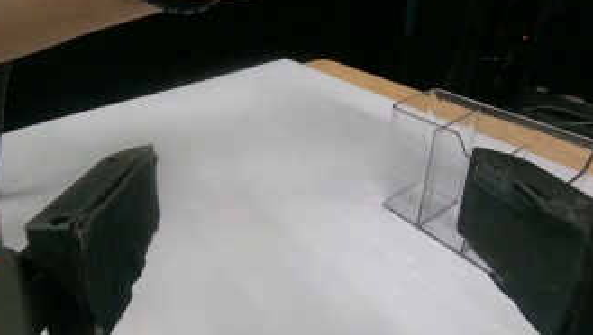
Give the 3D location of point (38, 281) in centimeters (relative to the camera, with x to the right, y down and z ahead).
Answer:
(-4.2, 1.9, 6.2)

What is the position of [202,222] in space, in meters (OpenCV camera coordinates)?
(-0.086, 0.050, 0.357)

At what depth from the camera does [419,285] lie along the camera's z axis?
0.298m

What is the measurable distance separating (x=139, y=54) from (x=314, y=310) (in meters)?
1.120

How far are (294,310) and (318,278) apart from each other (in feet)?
0.110

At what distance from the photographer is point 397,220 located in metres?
0.358

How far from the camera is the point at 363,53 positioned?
1.623m

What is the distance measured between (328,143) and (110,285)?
1.358ft

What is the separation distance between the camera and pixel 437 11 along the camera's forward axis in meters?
1.359

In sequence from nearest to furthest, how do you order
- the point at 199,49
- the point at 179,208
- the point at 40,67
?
the point at 179,208 → the point at 40,67 → the point at 199,49

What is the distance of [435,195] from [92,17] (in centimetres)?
29.4

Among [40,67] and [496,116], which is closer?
[496,116]

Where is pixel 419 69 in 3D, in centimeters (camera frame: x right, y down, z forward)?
(46.4, -37.5, 150.9)

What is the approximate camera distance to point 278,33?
55.32 inches

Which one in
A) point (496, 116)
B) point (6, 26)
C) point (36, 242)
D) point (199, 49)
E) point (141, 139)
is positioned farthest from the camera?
point (199, 49)

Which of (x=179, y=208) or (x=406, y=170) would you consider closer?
(x=406, y=170)

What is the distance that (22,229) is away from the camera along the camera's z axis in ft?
1.144

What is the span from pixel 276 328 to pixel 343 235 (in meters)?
0.106

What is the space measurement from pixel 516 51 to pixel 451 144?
70.18 inches

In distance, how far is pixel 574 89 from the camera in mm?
1840

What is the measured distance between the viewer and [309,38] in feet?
4.929

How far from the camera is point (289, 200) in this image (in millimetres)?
384

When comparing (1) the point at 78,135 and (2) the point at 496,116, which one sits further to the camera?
(1) the point at 78,135
